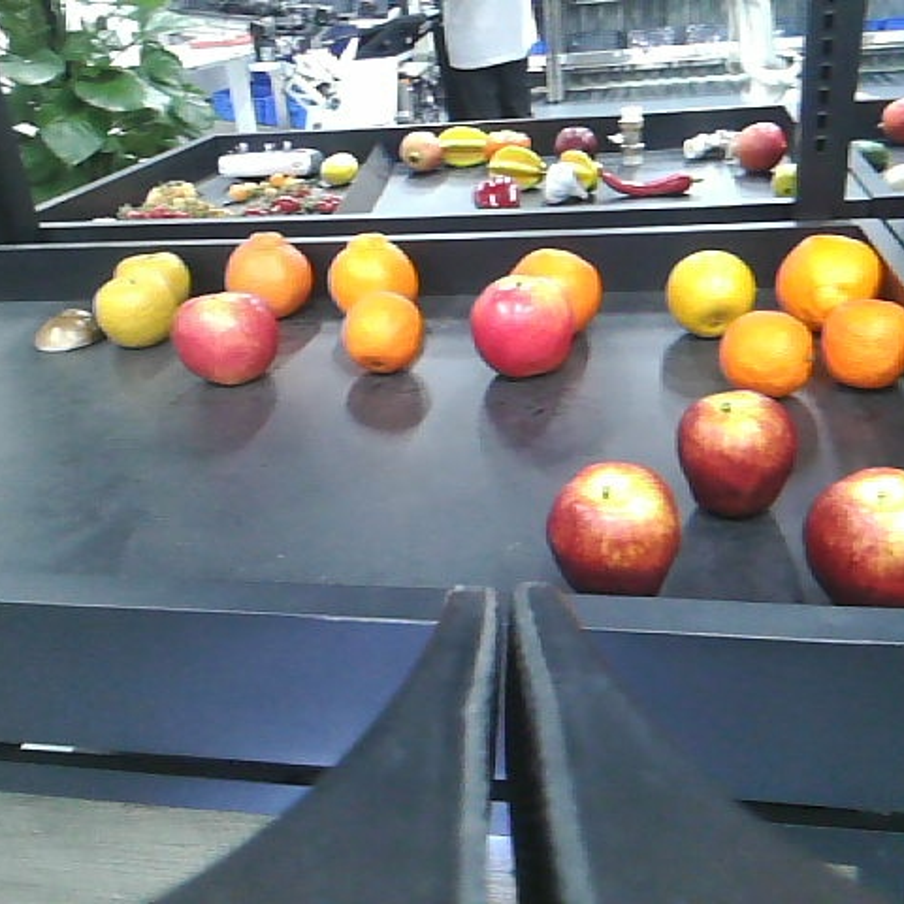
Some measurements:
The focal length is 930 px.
Say whether the arm needs to shift left or right to align with the red apple near column 884, row 528. -> right
With 10cm more along my pointing direction, would I still be short of the red apple near column 884, row 528? Reply YES or NO. -> YES
